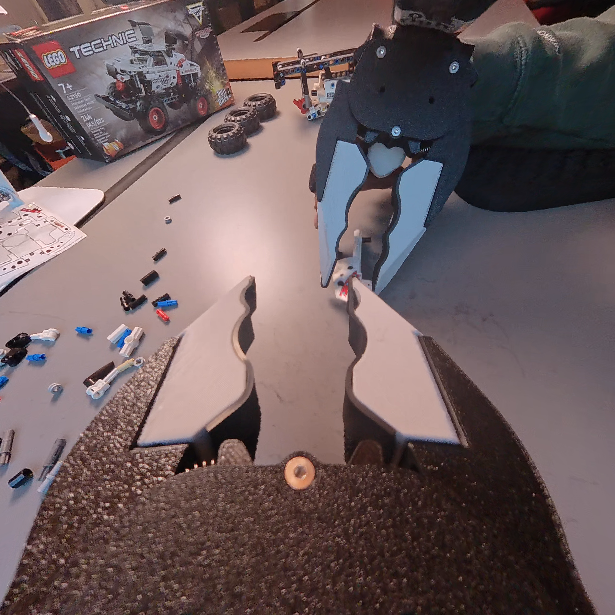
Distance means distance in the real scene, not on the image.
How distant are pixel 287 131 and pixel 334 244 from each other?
0.321m

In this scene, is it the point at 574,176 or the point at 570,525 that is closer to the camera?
the point at 570,525

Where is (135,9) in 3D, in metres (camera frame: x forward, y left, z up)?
(0.356, 0.237, 0.407)

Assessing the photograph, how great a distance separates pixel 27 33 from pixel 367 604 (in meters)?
0.591

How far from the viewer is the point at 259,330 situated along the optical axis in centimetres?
21.0

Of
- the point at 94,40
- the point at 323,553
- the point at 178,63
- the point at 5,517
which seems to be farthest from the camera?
the point at 178,63

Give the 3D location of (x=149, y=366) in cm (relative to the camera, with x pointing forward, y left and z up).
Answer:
(8.0, 4.9, -1.8)

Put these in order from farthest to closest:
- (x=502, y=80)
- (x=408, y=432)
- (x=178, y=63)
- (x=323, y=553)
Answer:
1. (x=178, y=63)
2. (x=502, y=80)
3. (x=408, y=432)
4. (x=323, y=553)

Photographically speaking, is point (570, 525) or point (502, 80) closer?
point (570, 525)

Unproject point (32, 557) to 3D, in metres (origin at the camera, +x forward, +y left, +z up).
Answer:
(0.044, 0.046, -0.042)

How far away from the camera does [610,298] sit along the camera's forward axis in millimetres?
191

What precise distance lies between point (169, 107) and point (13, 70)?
0.615ft

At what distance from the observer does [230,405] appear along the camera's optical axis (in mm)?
69

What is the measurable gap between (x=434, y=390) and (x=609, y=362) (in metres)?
0.180

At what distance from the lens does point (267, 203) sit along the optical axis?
12.16 inches

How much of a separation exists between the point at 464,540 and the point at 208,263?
0.264 metres

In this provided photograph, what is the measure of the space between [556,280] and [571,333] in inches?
1.91

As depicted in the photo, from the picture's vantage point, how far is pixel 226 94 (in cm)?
48.5

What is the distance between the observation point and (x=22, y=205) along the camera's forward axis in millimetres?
348

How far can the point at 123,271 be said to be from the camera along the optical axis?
267mm

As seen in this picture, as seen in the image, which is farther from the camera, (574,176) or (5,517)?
(574,176)

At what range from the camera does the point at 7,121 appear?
131.0 centimetres

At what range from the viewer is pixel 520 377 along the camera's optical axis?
16.7 cm
